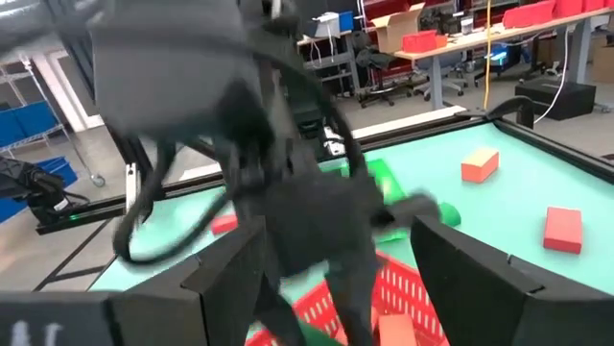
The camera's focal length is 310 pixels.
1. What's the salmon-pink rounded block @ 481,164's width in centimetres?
Roughly 4.0 cm
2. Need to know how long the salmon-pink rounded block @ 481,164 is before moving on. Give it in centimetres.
Roughly 6.6 cm
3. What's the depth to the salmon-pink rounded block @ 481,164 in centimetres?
Roughly 45.0 cm
